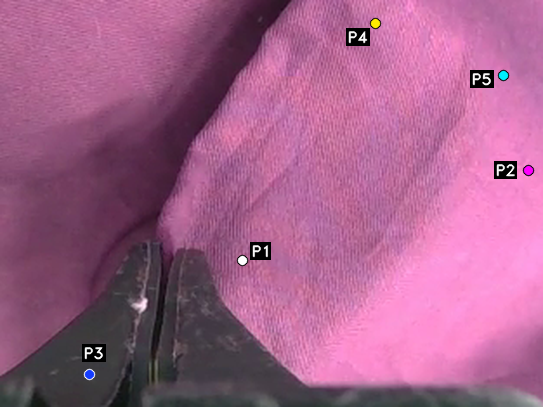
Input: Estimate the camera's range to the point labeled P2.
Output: 7.6 in
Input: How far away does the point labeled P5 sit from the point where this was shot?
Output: 7.2 in
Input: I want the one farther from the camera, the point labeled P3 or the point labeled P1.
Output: the point labeled P1
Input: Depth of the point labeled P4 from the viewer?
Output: 6.3 in
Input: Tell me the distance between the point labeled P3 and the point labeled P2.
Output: 5.9 in
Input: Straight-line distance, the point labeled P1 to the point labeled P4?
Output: 2.5 in
